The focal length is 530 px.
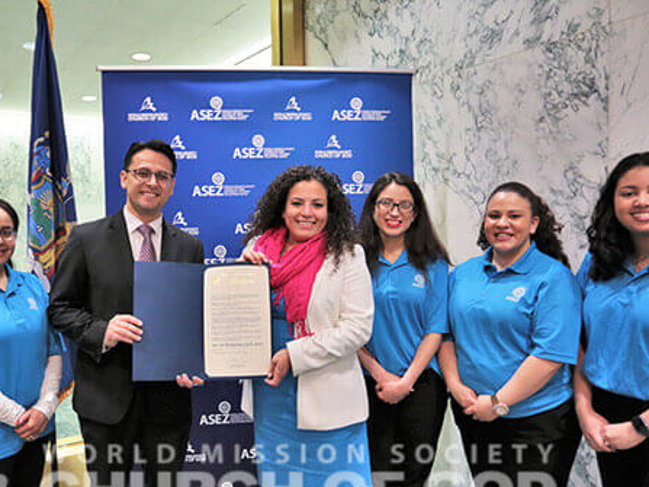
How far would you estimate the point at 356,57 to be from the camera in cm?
360

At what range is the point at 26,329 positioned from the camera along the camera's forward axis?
1741mm

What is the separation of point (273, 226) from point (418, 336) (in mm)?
738

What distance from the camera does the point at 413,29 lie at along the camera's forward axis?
332cm

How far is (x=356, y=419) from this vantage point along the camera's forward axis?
1.95 metres

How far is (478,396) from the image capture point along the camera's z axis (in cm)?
209

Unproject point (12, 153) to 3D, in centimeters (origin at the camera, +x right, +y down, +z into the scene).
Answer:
(-375, -110, 592)

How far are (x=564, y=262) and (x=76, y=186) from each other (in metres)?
6.34

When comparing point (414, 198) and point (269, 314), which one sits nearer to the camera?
point (269, 314)

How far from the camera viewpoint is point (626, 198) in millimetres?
1866

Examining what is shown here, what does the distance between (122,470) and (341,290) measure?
109 cm

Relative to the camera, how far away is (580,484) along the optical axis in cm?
267

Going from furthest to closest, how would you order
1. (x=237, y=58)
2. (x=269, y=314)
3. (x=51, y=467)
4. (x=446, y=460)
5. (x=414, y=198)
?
(x=237, y=58) > (x=446, y=460) > (x=51, y=467) > (x=414, y=198) > (x=269, y=314)

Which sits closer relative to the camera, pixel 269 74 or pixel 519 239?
pixel 519 239

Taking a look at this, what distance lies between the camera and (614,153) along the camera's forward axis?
8.41 feet

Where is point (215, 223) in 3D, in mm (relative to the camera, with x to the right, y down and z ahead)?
(-580, -104, 2740)

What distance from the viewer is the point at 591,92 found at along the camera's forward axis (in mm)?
2628

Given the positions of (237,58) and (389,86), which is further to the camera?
(237,58)

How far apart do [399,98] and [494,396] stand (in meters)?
1.71

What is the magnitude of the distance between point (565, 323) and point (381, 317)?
0.63m

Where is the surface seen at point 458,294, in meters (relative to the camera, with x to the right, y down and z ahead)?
(0.51, 0.21, 2.17)

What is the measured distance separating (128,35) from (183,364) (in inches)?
167

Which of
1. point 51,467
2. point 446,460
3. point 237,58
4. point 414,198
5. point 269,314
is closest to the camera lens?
point 269,314
